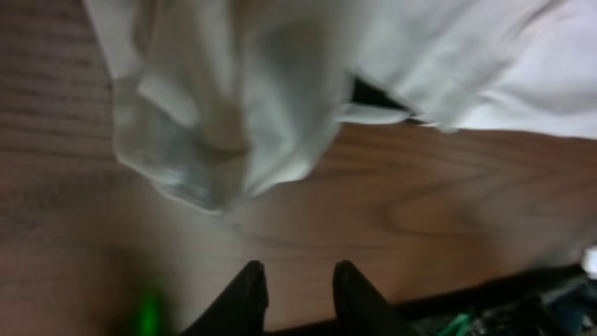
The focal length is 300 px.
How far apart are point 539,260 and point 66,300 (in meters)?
0.548

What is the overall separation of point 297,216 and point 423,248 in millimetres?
151

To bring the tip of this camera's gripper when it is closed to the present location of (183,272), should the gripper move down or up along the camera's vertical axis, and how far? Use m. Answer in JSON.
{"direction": "down", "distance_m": 0.029}

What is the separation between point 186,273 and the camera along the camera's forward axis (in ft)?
0.606

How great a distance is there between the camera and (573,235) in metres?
0.406

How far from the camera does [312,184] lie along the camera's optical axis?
0.563ft

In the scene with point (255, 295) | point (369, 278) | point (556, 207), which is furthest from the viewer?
point (556, 207)

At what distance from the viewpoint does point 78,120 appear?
0.109m

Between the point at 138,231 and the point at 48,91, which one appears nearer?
the point at 48,91

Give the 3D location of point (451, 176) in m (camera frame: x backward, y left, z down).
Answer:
(-0.214, -0.107, 0.006)

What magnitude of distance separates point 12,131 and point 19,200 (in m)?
0.033

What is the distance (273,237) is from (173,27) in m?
0.132

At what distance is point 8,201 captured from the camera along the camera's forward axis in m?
0.119

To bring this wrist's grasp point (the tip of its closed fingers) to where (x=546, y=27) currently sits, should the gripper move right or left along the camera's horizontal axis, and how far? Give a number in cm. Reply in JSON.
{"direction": "right", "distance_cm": 12.2}

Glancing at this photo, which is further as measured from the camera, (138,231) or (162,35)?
(138,231)

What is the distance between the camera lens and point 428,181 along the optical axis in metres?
0.208

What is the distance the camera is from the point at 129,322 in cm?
19.7

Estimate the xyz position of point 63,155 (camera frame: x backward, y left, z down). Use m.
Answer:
(-0.114, 0.091, -0.005)

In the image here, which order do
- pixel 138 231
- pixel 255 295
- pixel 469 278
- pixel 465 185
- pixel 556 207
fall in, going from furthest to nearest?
pixel 469 278 > pixel 556 207 > pixel 465 185 > pixel 138 231 > pixel 255 295

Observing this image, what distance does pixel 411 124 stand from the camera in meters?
0.167

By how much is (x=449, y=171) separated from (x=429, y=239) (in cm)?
8.4

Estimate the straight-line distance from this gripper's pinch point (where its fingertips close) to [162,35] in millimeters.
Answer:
87

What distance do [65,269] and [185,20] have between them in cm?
13.9

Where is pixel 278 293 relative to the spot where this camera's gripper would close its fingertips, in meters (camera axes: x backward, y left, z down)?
(-0.143, 0.017, 0.065)

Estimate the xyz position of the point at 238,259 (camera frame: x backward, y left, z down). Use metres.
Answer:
(-0.193, 0.040, 0.057)

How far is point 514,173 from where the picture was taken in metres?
0.242

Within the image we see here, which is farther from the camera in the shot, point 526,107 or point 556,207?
point 556,207
